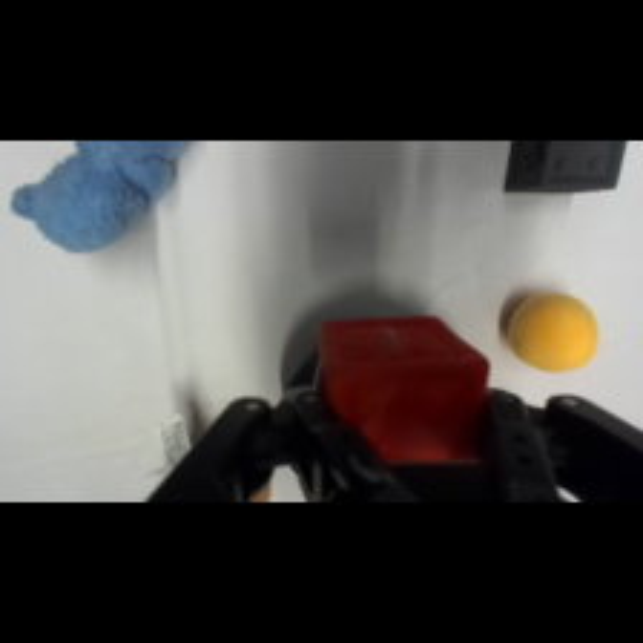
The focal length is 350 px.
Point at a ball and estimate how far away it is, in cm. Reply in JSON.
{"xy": [552, 328], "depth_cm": 28.0}
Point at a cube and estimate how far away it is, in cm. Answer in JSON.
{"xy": [400, 391], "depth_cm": 12.6}
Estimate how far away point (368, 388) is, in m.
0.126
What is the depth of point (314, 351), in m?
0.329
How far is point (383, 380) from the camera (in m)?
0.125
